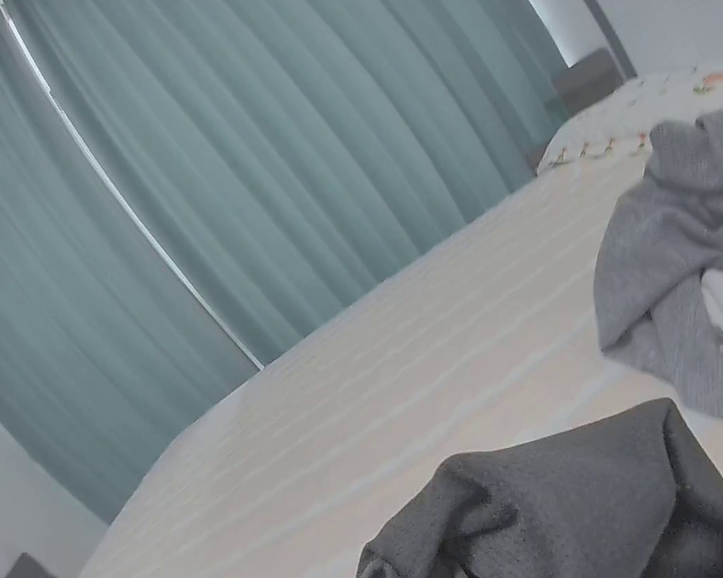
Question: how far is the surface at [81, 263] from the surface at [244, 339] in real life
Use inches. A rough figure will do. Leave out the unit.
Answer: 32

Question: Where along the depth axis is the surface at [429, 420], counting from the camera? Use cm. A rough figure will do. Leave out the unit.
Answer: 31

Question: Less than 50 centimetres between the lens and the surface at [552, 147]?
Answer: No

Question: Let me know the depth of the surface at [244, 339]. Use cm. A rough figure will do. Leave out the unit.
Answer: 145

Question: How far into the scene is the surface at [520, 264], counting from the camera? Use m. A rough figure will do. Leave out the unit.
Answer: 0.51

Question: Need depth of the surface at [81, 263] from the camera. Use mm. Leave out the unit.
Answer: 1375

